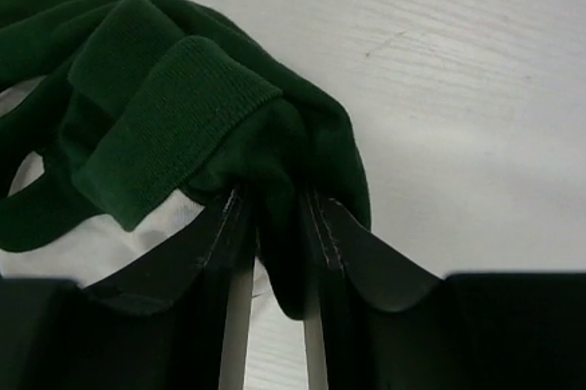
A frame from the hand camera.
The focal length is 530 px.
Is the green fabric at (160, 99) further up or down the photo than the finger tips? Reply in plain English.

The green fabric at (160, 99) is further up in the photo.

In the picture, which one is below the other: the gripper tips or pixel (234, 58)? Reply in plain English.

In the picture, the gripper tips are below pixel (234, 58).

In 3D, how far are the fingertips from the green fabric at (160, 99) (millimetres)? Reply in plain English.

It's 42 millimeters.

